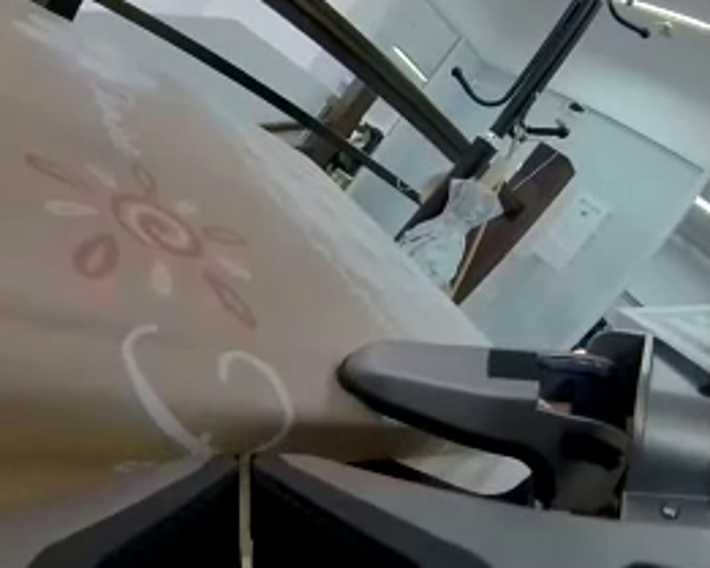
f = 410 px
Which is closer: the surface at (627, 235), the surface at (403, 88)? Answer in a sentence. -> Of the surface at (627, 235) and the surface at (403, 88), the camera is closer to the surface at (403, 88).
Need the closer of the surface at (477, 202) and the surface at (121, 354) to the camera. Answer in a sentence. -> Between the surface at (121, 354) and the surface at (477, 202), the nearer to the camera turns out to be the surface at (121, 354).
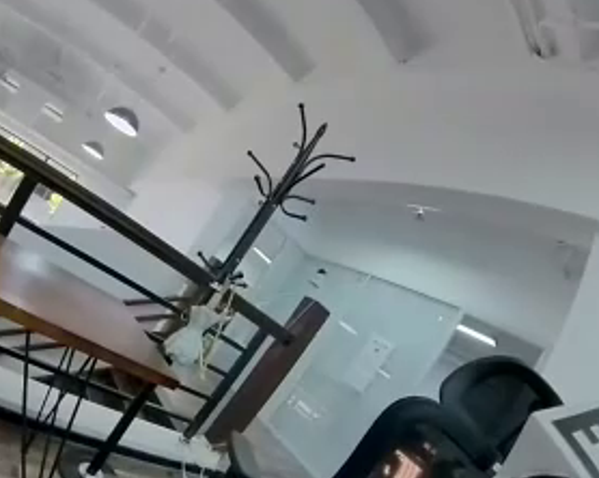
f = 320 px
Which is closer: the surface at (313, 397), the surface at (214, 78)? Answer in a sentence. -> Of the surface at (313, 397) and the surface at (214, 78), the camera is closer to the surface at (313, 397).
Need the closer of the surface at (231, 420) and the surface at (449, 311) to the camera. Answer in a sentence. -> Between the surface at (449, 311) and the surface at (231, 420), the nearer to the camera turns out to be the surface at (231, 420).
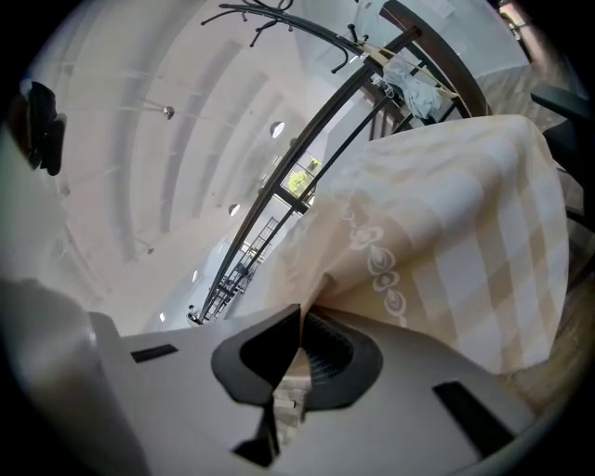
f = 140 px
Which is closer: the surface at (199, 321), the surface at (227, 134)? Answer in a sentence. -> Of the surface at (199, 321) and the surface at (227, 134), the camera is closer to the surface at (199, 321).
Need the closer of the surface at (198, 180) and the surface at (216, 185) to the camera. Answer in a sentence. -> Between the surface at (216, 185) and the surface at (198, 180), the nearer to the camera turns out to be the surface at (198, 180).
